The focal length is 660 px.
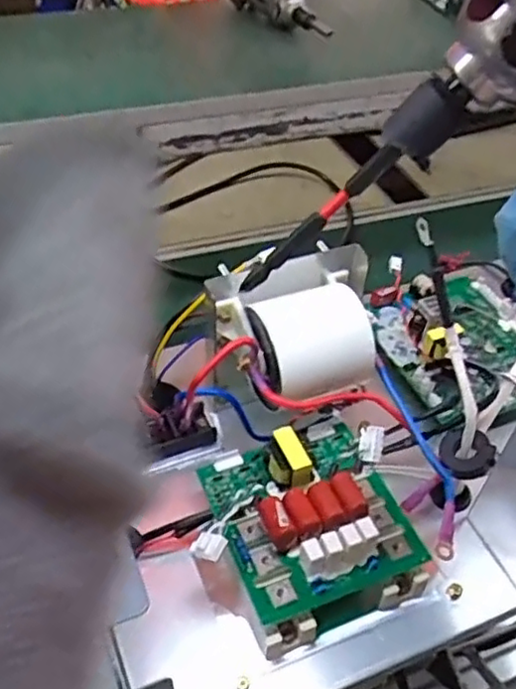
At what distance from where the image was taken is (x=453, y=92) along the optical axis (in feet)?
0.75

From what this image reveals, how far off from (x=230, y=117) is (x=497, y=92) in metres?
0.49

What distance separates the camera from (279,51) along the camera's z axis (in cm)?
77.8

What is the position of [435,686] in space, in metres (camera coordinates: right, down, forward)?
(0.163, 0.314, 0.590)

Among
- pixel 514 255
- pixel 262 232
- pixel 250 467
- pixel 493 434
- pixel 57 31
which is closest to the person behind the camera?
pixel 514 255

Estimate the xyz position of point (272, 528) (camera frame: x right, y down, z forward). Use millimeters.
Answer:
(9, 113, 398)

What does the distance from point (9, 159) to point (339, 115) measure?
34.4cm

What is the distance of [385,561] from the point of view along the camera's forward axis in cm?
40.7

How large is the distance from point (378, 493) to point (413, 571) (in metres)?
0.06

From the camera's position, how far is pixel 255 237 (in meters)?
1.13

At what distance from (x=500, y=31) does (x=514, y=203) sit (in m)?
0.12

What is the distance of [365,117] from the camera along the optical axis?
0.74 metres

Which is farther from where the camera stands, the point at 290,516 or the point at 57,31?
the point at 57,31

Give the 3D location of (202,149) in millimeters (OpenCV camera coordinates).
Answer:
(-57, -201, 695)

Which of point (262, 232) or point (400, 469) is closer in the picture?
point (400, 469)

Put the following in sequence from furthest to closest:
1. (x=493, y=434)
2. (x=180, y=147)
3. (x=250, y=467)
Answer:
(x=180, y=147) → (x=493, y=434) → (x=250, y=467)

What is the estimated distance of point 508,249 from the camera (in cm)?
30.3

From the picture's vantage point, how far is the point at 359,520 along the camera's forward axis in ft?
1.31

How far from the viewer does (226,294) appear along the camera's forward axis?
47.8 cm

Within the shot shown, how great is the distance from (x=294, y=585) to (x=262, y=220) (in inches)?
36.50

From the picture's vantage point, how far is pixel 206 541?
378 millimetres

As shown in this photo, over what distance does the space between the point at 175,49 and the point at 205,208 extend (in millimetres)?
424

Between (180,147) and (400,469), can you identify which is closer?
(400,469)
